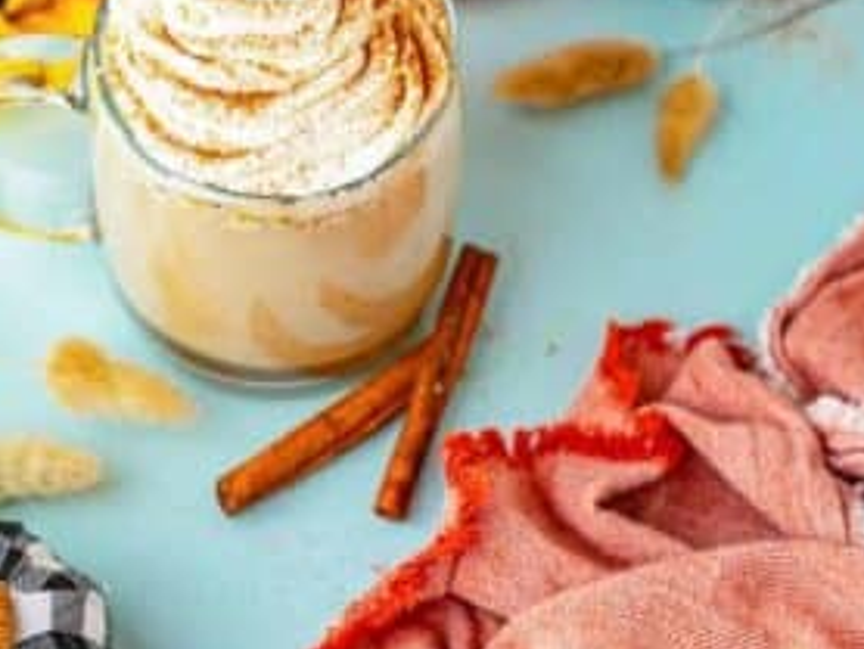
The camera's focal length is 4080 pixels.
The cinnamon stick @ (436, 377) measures one centimetre across.
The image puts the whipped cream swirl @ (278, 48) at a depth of ninety-three centimetres.
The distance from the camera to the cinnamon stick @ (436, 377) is ninety-nine centimetres.
